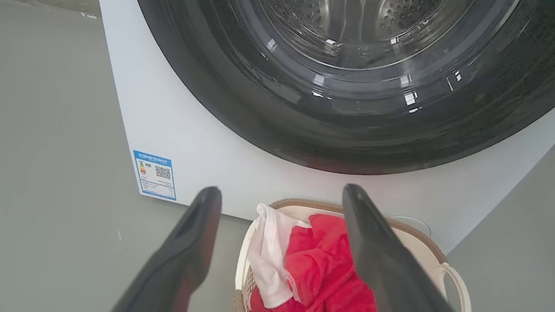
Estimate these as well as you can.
more distant of the spot at pixel (356, 38) / the small blue-edged label at (154, 174):
the small blue-edged label at (154, 174)
more distant of the spot at pixel (467, 113) / the washer at (181, 114):
the washer at (181, 114)
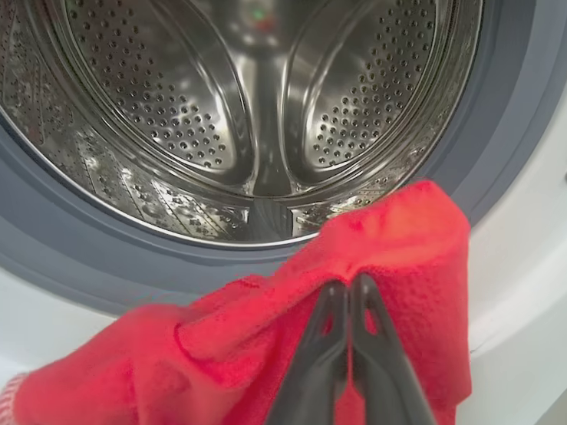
more distant of the spot at pixel (407, 34) / the washing machine at (548, 226):
the spot at pixel (407, 34)
more distant of the spot at pixel (491, 293) / the spot at pixel (227, 24):
the spot at pixel (227, 24)
